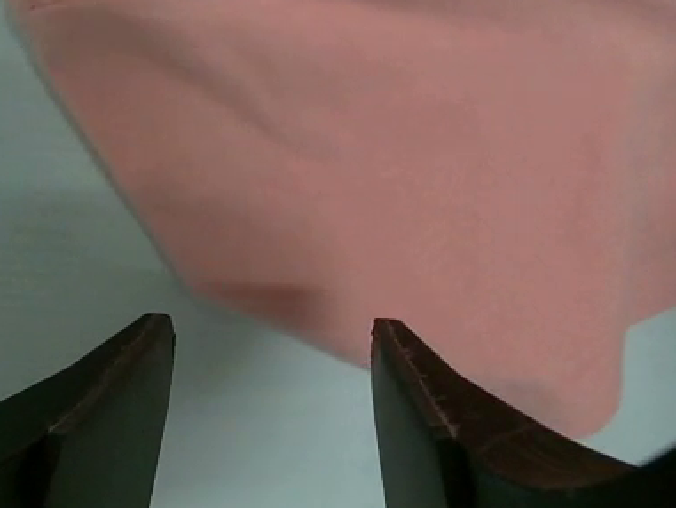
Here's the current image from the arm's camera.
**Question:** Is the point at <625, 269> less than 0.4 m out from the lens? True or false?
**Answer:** true

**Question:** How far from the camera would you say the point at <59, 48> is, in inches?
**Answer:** 5.3 in

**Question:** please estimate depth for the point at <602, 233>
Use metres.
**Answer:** 0.215 m

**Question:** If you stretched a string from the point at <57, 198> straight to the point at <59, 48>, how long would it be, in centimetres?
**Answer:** 3.2 cm

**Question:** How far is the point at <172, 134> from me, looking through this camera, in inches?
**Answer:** 6.0 in

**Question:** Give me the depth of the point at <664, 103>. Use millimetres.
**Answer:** 202 mm

